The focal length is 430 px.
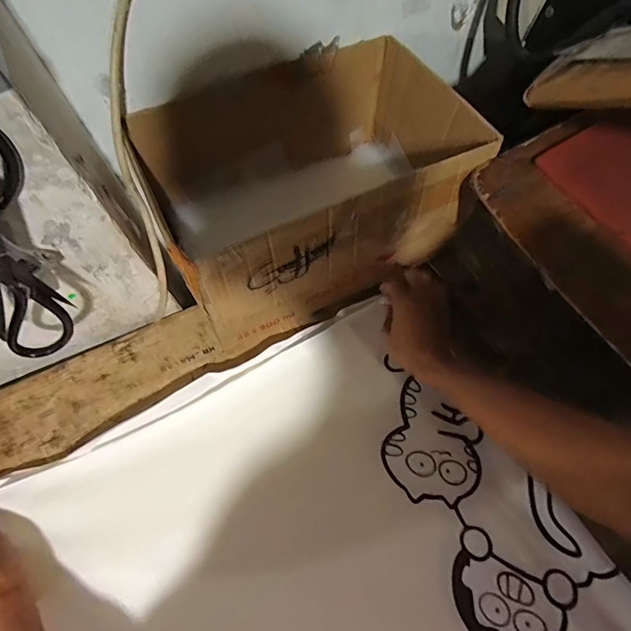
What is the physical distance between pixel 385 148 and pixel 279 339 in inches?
13.94

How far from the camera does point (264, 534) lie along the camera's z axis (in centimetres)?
44.8

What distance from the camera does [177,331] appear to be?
0.565 metres

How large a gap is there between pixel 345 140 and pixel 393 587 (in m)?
0.588

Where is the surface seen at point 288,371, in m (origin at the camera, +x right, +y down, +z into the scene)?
(-0.032, 0.066, 0.518)

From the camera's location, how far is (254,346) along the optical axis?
0.559 m

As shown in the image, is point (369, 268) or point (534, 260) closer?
point (534, 260)

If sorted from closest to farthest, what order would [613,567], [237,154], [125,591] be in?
[125,591] < [613,567] < [237,154]

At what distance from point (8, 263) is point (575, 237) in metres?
0.510

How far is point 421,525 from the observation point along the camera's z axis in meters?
0.465

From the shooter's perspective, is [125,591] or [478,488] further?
[478,488]

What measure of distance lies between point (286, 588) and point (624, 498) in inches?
12.24

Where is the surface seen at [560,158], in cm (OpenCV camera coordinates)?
(27.5, -17.7, 48.9)

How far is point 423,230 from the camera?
547mm

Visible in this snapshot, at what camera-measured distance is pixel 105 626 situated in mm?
392

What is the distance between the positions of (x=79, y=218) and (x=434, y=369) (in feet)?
1.263

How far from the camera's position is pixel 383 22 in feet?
1.835

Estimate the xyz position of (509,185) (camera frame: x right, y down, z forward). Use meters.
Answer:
(0.210, -0.140, 0.469)

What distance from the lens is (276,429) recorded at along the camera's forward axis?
492 mm

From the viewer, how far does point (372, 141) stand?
700 mm

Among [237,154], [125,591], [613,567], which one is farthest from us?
[237,154]

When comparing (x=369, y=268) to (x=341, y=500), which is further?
(x=369, y=268)

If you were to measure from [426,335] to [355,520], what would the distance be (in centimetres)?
21.7
